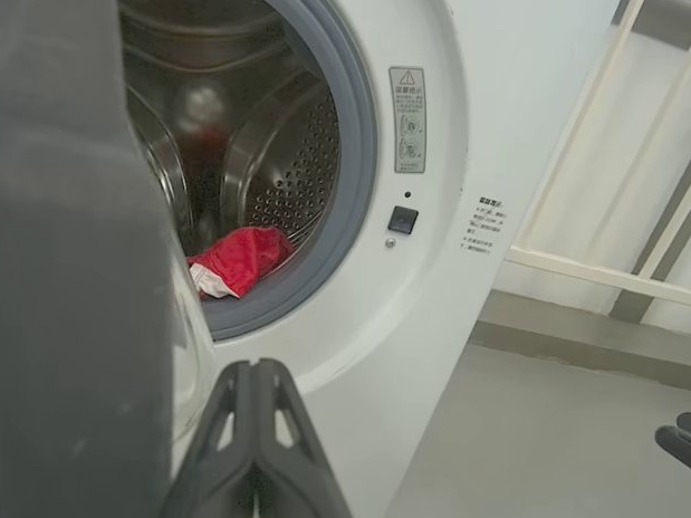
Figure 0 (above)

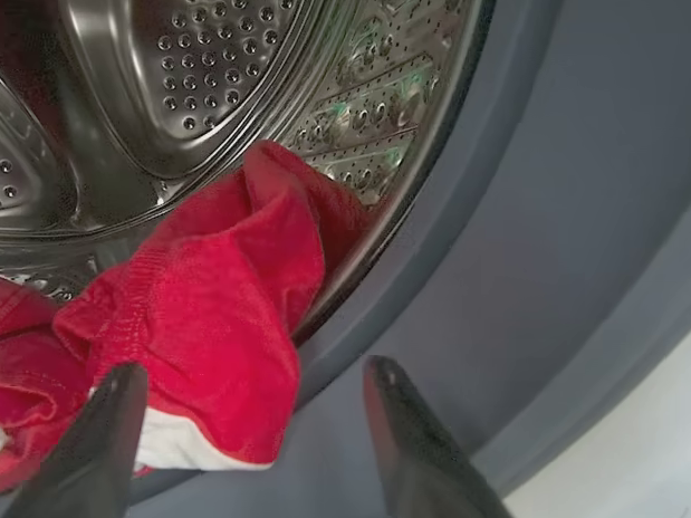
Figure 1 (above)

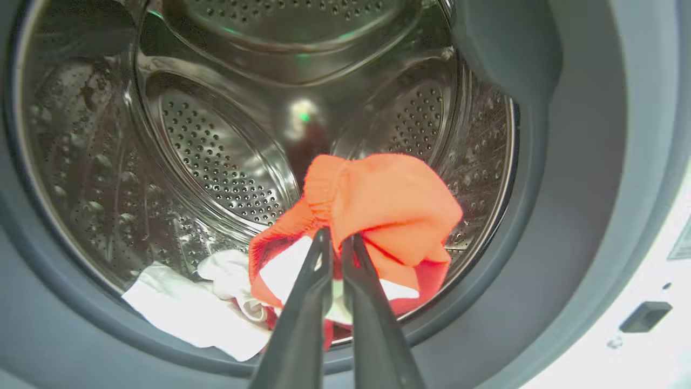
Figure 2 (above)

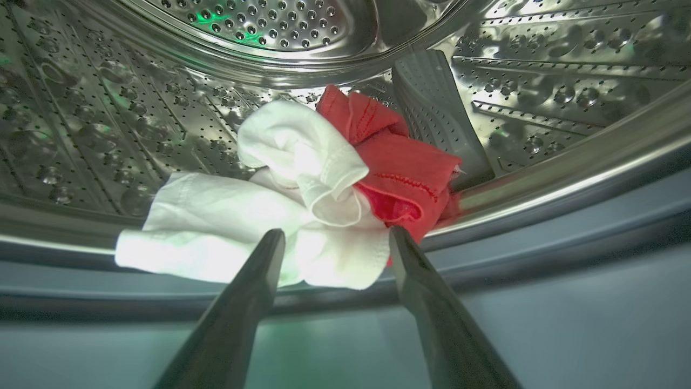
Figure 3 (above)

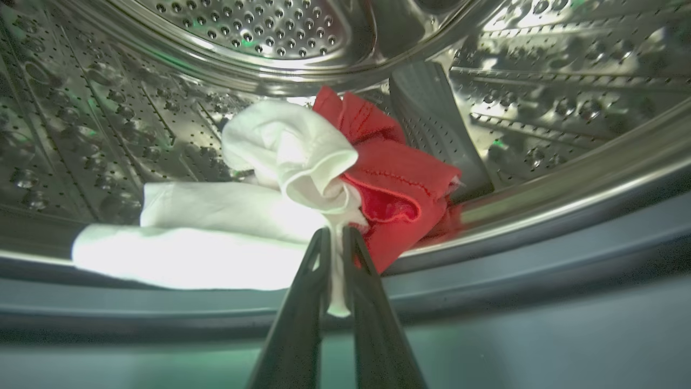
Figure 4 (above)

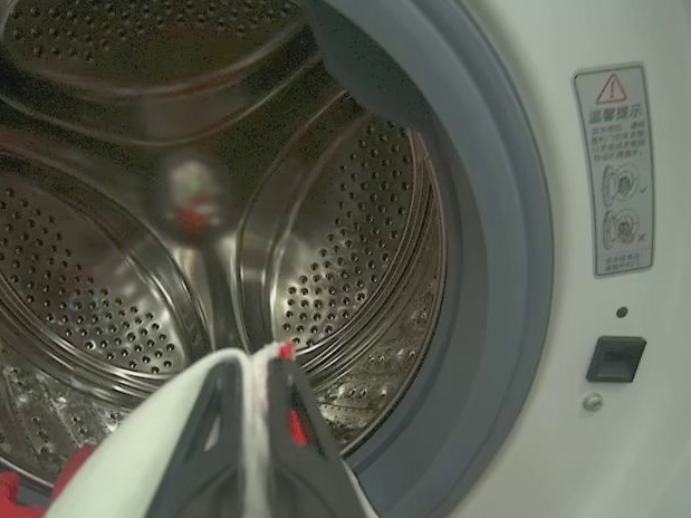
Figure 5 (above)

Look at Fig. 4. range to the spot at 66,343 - 10.3 cm
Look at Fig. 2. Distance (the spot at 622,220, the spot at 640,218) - 0.7 cm
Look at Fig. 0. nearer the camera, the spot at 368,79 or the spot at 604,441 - the spot at 368,79
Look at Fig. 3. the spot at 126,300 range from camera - 12.5 cm
